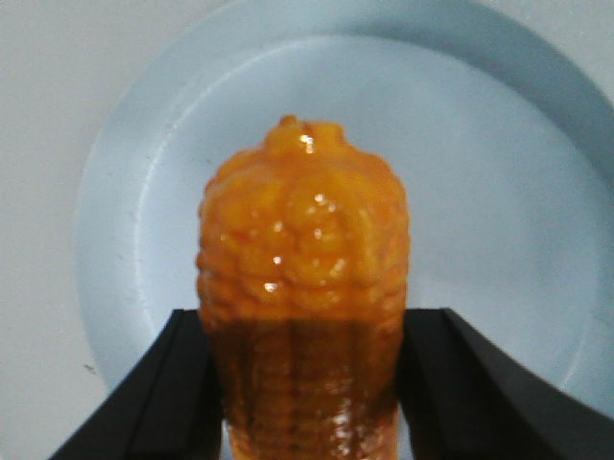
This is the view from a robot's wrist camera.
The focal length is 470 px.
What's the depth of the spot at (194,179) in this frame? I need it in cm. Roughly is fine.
That's 17cm.
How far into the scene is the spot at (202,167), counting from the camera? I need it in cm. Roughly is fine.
Close to 16cm.
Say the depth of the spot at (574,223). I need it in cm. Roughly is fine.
I'd say 14cm.
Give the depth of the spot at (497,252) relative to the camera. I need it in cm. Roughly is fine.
Its depth is about 14cm.
